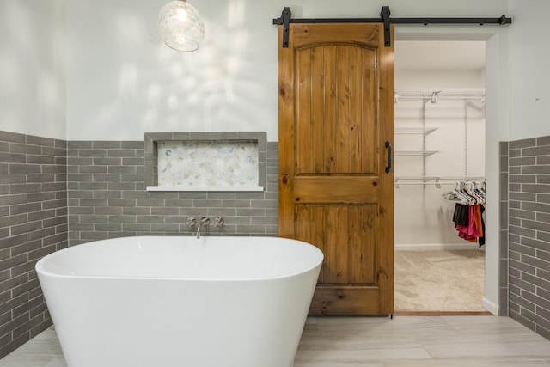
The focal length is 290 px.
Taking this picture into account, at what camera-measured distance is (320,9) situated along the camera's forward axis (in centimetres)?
221

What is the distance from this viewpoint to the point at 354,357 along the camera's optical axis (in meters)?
1.68

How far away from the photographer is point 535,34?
1981 millimetres

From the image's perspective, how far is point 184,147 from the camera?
7.82ft

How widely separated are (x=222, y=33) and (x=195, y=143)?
34.4 inches

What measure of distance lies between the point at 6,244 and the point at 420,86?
4626 mm

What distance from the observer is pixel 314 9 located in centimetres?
221

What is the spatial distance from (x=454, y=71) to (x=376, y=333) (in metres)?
3.78

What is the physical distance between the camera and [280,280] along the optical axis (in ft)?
4.21

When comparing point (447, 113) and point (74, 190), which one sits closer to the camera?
point (74, 190)

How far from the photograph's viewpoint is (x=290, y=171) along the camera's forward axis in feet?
7.06

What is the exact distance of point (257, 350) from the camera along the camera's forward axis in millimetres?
1342

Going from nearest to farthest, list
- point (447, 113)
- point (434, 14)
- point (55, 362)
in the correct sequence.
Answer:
point (55, 362) < point (434, 14) < point (447, 113)

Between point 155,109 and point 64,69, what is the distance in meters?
0.77

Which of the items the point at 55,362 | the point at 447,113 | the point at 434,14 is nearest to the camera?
the point at 55,362

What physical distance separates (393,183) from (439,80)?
2736mm

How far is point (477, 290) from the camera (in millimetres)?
2658

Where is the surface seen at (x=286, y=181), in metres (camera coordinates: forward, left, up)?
(2.15, -0.09, 0.01)

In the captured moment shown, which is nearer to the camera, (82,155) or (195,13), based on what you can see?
(195,13)

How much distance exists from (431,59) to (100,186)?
405 centimetres

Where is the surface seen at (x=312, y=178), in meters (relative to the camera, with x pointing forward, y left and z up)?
(2.15, -0.28, 0.04)

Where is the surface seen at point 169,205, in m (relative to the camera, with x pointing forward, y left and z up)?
(2.28, 0.83, -0.18)
